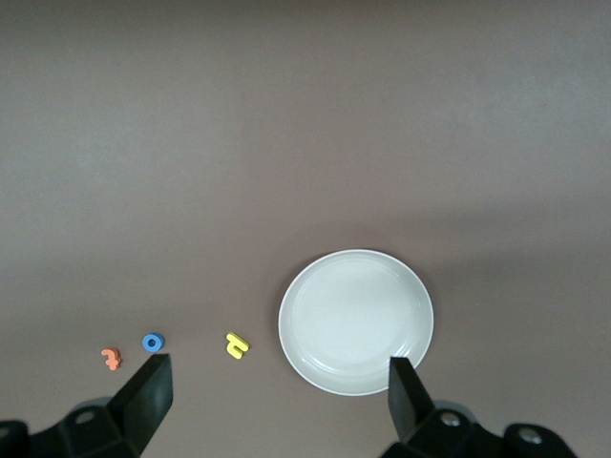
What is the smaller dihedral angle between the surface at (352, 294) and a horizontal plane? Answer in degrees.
1

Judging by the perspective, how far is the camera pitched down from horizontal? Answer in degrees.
81

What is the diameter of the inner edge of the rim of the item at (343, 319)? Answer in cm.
18.7

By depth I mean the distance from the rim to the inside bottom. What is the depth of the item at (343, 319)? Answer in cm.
1.8

